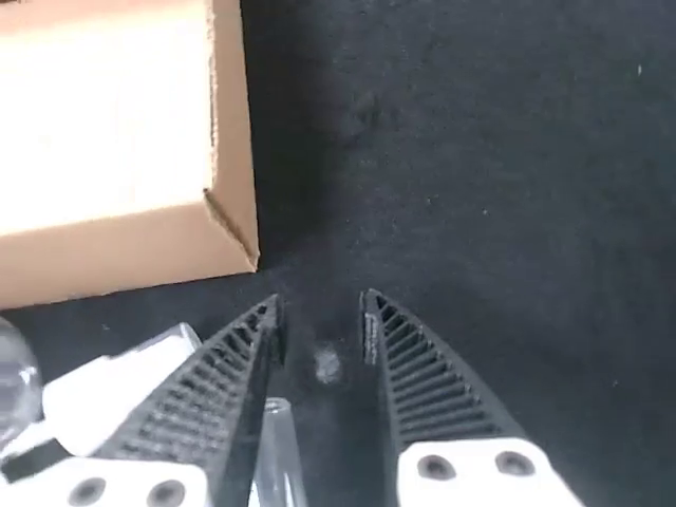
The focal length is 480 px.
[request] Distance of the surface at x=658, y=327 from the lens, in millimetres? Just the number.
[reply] 136
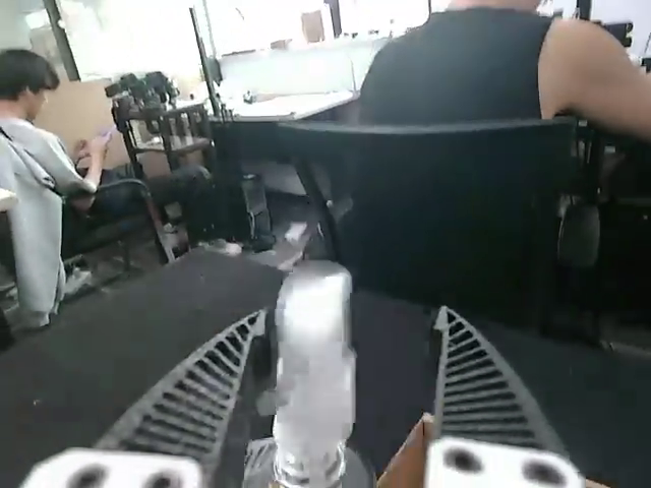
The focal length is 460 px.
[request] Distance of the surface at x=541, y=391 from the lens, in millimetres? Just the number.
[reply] 399
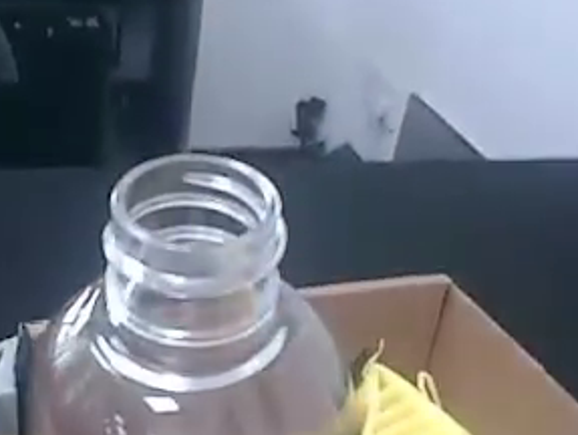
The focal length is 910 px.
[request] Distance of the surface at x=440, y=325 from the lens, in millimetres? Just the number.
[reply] 319
